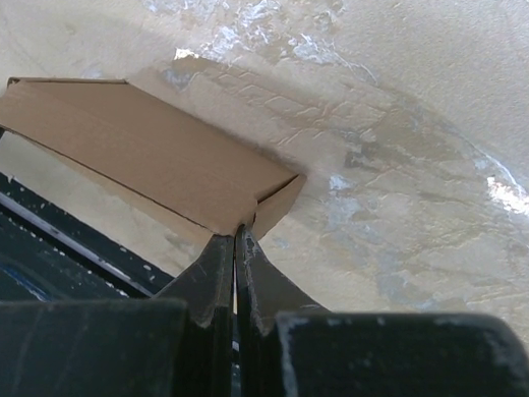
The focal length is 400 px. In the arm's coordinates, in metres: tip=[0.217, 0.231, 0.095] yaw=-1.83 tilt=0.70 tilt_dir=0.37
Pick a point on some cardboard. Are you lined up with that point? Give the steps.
Cardboard: at (173, 165)
Where the gripper would land if lowered straight down: (276, 199)
Gap right in the image ~ -0.028 m
Gap up in the image ~ 0.023 m
Image right, in the arm's axes = (cos(yaw), sin(yaw)) = (cos(-1.83), sin(-1.83)) = (-0.256, -0.967)
Image up, in the arm's axes = (-sin(yaw), cos(yaw)) = (0.967, -0.256)
Move = gap right * image right + gap up * image up = -0.028 * (-0.256, -0.967) + 0.023 * (0.967, -0.256) = (0.029, 0.021) m
Goal = tip + move = (0.217, 0.231) + (0.029, 0.021) = (0.246, 0.252) m
Distance to move = sqrt(0.029**2 + 0.021**2) = 0.036 m
Lined up (within 0.02 m)? 0.036 >= 0.02, so no
